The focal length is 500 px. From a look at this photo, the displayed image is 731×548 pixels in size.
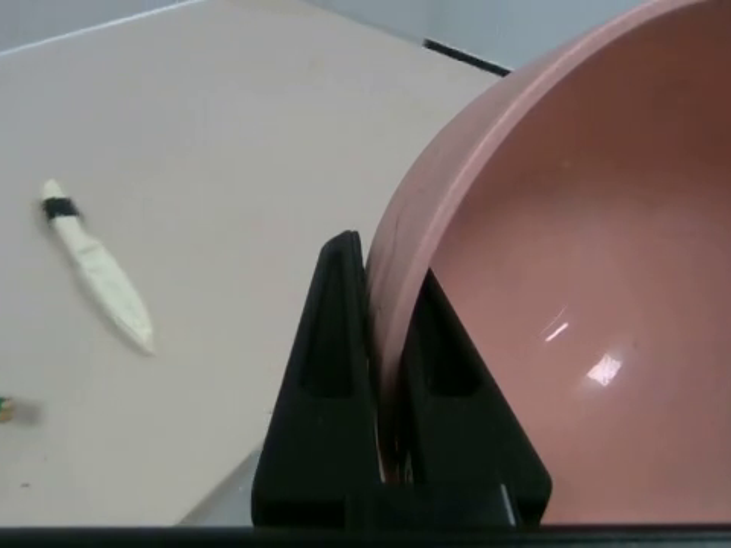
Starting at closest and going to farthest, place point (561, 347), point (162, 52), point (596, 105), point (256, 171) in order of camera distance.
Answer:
point (596, 105) → point (561, 347) → point (256, 171) → point (162, 52)

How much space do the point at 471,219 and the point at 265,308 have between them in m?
0.238

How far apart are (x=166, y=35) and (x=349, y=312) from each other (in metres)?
0.723

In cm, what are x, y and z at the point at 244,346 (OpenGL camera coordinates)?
(-8.0, -4.8, -32.2)

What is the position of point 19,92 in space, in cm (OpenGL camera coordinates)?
(-39.9, 21.0, -54.5)

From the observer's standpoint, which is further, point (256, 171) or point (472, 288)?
point (256, 171)

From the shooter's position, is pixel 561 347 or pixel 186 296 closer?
pixel 561 347

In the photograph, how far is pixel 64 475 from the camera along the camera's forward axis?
251 mm

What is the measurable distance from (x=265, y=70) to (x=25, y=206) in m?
0.356

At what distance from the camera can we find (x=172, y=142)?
0.500 meters

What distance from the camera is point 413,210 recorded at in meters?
0.092

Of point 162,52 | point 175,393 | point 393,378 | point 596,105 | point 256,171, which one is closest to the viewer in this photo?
point 393,378

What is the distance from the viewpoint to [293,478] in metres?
0.066

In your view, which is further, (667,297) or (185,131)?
(185,131)

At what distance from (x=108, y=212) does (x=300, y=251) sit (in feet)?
0.565

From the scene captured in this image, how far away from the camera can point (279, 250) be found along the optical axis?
0.393 meters

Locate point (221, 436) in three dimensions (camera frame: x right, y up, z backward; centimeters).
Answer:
(-8.2, -9.2, -27.6)

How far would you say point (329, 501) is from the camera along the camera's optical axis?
0.064 meters

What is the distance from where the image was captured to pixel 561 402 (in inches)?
6.14

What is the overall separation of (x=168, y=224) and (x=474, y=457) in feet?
1.269

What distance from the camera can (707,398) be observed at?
0.501ft

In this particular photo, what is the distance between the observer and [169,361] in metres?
0.308

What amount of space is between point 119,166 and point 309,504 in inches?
18.78
